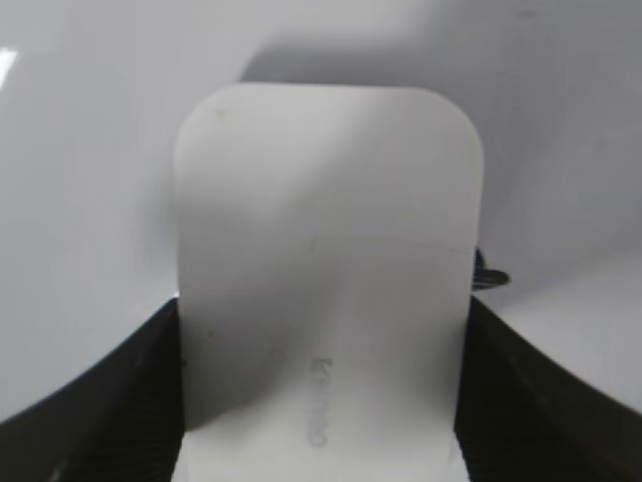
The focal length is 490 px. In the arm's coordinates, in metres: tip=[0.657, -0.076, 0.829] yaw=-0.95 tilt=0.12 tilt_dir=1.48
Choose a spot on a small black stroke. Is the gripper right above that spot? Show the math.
Small black stroke: pixel (489, 273)
Spot straight below the gripper: (318, 326)
Offset right in the picture ≈ 0.052 m
Offset up in the picture ≈ -0.003 m
Picture right, in the arm's axes = (cos(yaw), sin(yaw)) = (cos(-0.95), sin(-0.95)) = (0.582, -0.813)
Picture up, in the arm's axes = (-sin(yaw), cos(yaw)) = (0.813, 0.582)
Move = offset right * picture right + offset up * picture up = 0.052 * (0.582, -0.813) + (-0.003) * (0.813, 0.582) = (0.028, -0.044) m
New position = tip + move = (0.657, -0.076) + (0.028, -0.044) = (0.685, -0.120) m
Length of the move = sqrt(0.028^2 + (-0.044)^2) = 0.052 m
Lined up (within 0.02 m)? 0.052 >= 0.02, so no
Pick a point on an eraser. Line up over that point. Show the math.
Eraser: pixel (323, 251)
Spot straight below the gripper: (318, 326)
Offset right in the picture ≈ 0.003 m
Offset up in the picture ≈ 0.028 m
Picture right, in the arm's axes = (cos(yaw), sin(yaw)) = (cos(-0.95), sin(-0.95)) = (0.582, -0.813)
Picture up, in the arm's axes = (-sin(yaw), cos(yaw)) = (0.813, 0.582)
Move = offset right * picture right + offset up * picture up = 0.003 * (0.582, -0.813) + 0.028 * (0.813, 0.582) = (0.025, 0.014) m
New position = tip + move = (0.657, -0.076) + (0.025, 0.014) = (0.682, -0.062) m
Length of the move = sqrt(0.025^2 + 0.014^2) = 0.029 m
Already lined up (within 0.02 m)? 0.029 >= 0.02, so no
